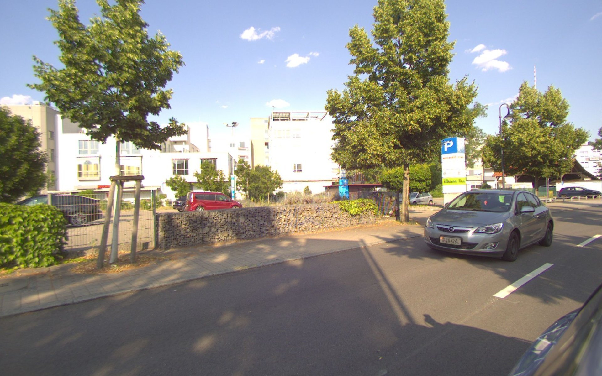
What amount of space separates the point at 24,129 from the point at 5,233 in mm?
16041

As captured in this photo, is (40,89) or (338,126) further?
(338,126)

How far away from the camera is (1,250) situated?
5.28 meters

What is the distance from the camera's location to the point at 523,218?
6.71 meters

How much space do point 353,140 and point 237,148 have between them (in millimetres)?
70840

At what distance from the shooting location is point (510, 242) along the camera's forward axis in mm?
6171

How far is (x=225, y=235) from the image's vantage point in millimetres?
8092

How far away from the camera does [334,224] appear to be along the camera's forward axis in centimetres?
1069

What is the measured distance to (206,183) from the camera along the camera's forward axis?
4214cm

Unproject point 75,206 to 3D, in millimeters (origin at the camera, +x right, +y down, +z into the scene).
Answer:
(-4595, 430, 6457)

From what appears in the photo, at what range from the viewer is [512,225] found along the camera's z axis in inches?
247

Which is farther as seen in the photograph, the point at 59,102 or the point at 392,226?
the point at 392,226

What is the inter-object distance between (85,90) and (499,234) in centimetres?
800

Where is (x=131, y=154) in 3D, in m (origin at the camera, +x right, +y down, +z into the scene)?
(-28.32, -4.88, 53.24)

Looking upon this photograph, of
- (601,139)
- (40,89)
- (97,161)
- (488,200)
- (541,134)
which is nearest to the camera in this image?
(40,89)

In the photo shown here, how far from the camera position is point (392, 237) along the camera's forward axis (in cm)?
892

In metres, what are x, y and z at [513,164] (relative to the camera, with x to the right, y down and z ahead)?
(15.77, -1.39, 22.72)

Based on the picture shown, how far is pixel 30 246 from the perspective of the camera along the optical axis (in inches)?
219

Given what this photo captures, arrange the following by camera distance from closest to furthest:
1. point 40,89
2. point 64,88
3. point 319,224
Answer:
point 40,89 < point 64,88 < point 319,224

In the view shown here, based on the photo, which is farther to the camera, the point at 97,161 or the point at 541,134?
the point at 97,161

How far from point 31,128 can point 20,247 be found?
15.9m

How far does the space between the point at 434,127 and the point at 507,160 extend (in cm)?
1310

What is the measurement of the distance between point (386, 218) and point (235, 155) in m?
69.0
